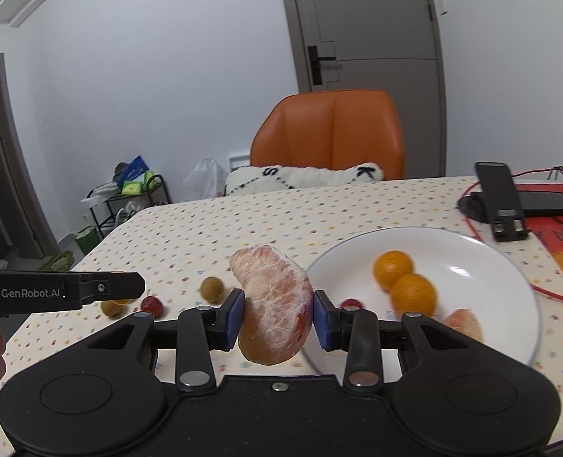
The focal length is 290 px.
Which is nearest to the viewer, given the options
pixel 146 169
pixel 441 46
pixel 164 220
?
pixel 164 220

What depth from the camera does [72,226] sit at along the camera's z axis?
2.248 metres

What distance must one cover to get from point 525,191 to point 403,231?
315 mm

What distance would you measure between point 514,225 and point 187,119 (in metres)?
1.805

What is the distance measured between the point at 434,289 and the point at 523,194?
341 mm

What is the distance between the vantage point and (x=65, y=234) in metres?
2.261

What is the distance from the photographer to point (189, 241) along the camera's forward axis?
422 millimetres

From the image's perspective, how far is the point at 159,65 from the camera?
4.969ft

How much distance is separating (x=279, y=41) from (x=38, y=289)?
5.581 ft

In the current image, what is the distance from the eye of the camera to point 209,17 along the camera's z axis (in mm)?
1347

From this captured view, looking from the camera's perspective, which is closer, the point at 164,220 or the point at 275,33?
the point at 164,220

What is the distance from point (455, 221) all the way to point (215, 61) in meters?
1.639

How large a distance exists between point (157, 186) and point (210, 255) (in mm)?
1629

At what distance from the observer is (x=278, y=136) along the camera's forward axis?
849 millimetres

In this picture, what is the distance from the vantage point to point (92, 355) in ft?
0.185

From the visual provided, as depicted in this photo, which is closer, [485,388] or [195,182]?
[485,388]

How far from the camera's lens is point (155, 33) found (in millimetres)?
1402

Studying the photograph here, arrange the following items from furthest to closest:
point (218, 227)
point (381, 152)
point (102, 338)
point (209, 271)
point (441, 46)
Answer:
point (441, 46)
point (381, 152)
point (218, 227)
point (209, 271)
point (102, 338)

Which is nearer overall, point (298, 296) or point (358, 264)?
point (298, 296)

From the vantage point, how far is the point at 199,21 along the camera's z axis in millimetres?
1359

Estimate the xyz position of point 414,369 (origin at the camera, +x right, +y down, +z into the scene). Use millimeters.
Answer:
(31, 33, 57)

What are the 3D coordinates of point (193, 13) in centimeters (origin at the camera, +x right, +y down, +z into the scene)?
(-53.7, -130.5, 133.5)

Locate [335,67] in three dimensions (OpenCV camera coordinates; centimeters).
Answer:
(30.3, -90.7, 142.7)
